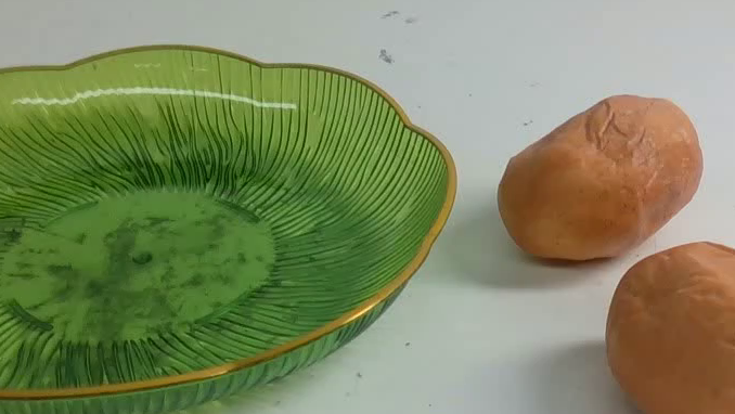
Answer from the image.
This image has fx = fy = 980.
Operator: Guess how far the spot at [336, 197] is from the lens. Report lengths in centimetres. Answer in JSON.
Robot: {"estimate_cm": 43.4}
Operator: Estimate, in the real 3D scene, the distance from the spot at [423, 387] to the spot at [88, 212]. Report lengths in centimetres. Answer in JSON.
Robot: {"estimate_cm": 17.9}
Operator: Find the depth of the spot at [145, 267]. Report lengths in centimetres. Answer in JSON.
Robot: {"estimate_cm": 41.2}
Operator: Tell me by how much the spot at [4, 114] is farther from the camera than the spot at [423, 387]. Report lengths in centimetres. Answer in JSON.
Robot: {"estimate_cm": 10.0}
